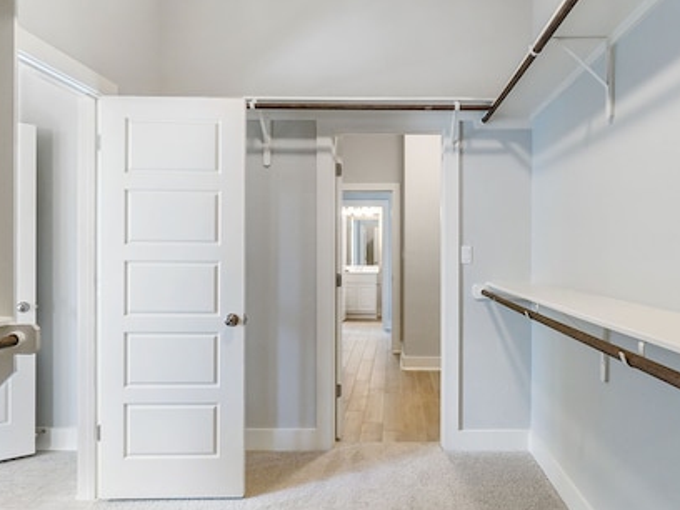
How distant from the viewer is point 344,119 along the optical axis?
111 inches

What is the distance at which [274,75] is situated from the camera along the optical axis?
2.90m

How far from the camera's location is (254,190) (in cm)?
299

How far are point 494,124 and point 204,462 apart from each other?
2440 mm

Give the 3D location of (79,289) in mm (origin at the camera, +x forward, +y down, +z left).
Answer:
(2505, 164, 1262)

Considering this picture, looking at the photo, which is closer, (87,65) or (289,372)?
(87,65)

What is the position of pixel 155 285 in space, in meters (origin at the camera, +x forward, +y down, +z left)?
(2.48, 0.15, 0.90)

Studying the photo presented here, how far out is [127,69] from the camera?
2641mm

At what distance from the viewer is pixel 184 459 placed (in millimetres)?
2486

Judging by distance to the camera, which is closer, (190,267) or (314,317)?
(190,267)

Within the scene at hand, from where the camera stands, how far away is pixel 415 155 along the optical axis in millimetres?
5058

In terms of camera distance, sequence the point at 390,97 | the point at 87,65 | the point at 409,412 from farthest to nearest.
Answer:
1. the point at 409,412
2. the point at 390,97
3. the point at 87,65

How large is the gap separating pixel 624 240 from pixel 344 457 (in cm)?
204

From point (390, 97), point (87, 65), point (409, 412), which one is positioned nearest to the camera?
point (87, 65)

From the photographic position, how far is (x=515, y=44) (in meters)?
2.71

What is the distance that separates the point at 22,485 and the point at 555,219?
10.5ft

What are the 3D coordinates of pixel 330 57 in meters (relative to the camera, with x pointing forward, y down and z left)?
(2.85, -1.21, 0.04)

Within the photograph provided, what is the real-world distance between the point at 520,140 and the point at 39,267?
317cm

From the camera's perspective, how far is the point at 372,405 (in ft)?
12.5

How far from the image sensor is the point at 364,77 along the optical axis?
9.26 feet

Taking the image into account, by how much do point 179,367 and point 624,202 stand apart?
217 cm

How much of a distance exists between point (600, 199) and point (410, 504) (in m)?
1.69

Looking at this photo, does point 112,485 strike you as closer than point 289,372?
Yes
